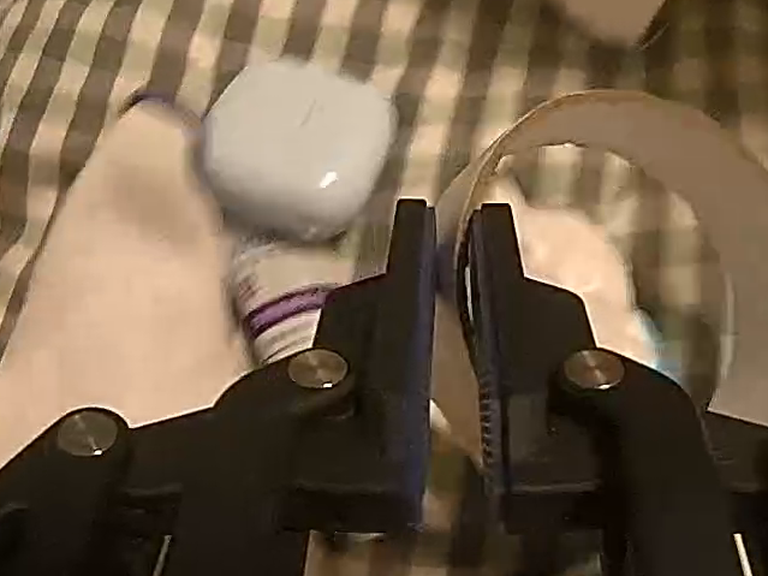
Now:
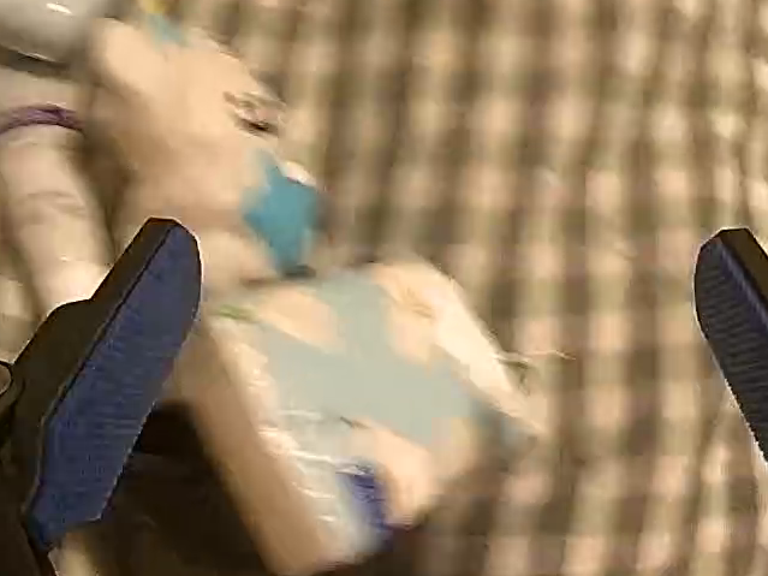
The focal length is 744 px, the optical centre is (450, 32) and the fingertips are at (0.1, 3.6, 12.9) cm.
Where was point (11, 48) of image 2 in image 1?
[273, 223]
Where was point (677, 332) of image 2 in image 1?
out of view
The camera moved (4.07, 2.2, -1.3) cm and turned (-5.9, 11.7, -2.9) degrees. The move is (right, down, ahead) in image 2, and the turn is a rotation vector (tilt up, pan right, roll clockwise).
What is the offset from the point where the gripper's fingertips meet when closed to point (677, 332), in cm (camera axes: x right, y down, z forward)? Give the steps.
In image 1: out of view, so can't triangulate
Depth ≈ 16.9 cm
Right of the camera ≈ 5.7 cm
Down from the camera ≈ 7.5 cm
From the fingertips = (right, down, depth) - fingertips = (5.7, 7.5, 16.9) - (0.1, 3.6, 12.9) = (5.6, 3.9, 4.0) cm
Between the fingers? no
